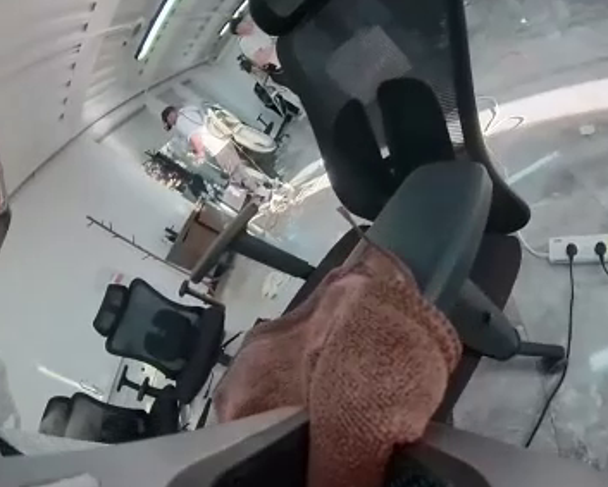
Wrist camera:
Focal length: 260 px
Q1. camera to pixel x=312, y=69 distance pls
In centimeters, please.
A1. It's 55.5cm away.

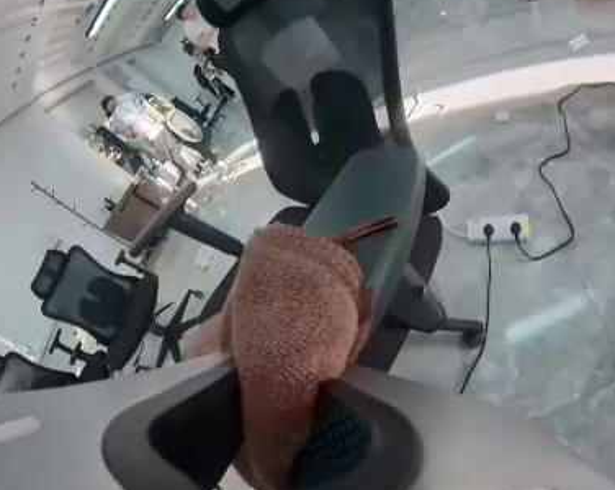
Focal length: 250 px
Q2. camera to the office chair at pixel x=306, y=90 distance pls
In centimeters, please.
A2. It's 46.7cm away.

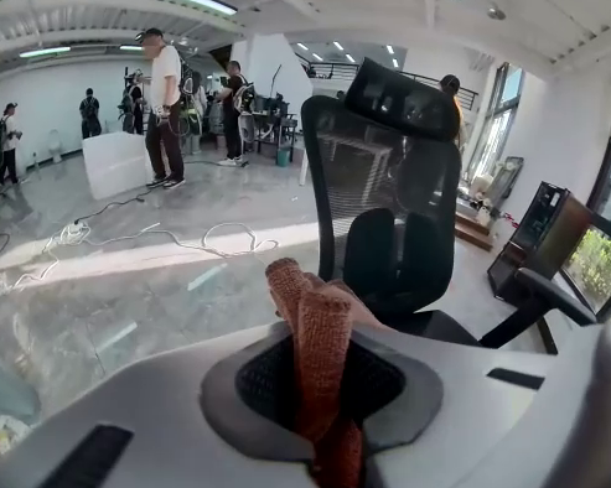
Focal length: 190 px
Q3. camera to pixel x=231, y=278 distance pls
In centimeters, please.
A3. It's 108.6cm away.

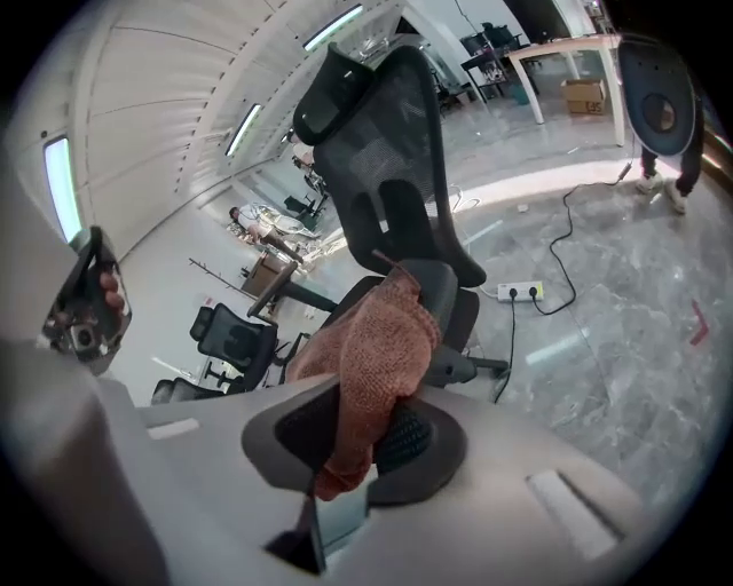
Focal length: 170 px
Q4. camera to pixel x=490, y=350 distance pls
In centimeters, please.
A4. It's 60.3cm away.

